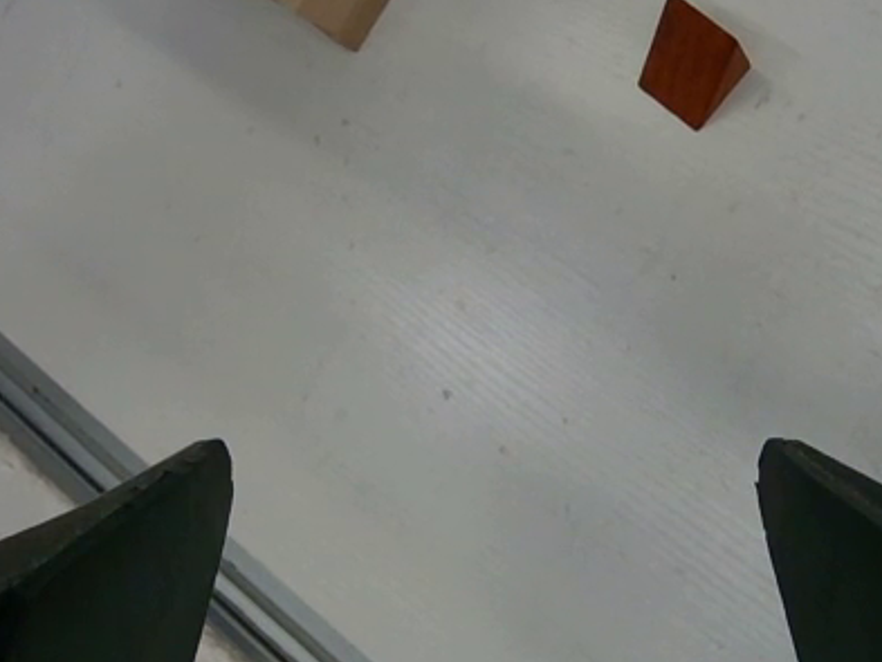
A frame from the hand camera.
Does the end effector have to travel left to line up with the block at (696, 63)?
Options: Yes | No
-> No
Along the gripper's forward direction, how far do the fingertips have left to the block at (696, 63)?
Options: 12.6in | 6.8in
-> 6.8in
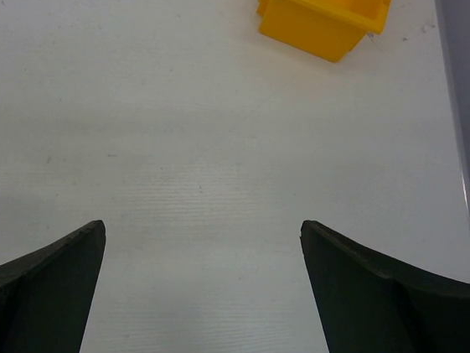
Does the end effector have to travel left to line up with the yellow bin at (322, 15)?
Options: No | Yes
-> No
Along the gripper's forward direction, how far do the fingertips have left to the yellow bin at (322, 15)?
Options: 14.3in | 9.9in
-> 9.9in
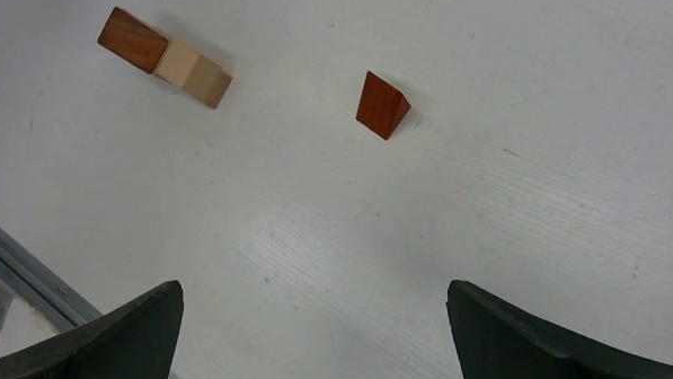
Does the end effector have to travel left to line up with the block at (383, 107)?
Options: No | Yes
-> No
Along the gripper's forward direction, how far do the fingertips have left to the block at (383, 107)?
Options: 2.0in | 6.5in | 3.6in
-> 6.5in
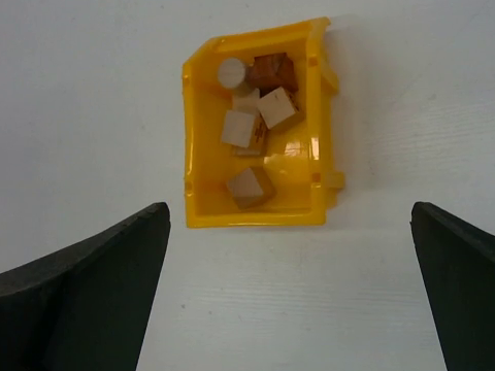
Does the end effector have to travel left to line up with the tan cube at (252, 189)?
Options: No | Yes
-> Yes
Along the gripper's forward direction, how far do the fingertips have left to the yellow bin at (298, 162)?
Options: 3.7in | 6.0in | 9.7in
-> 6.0in
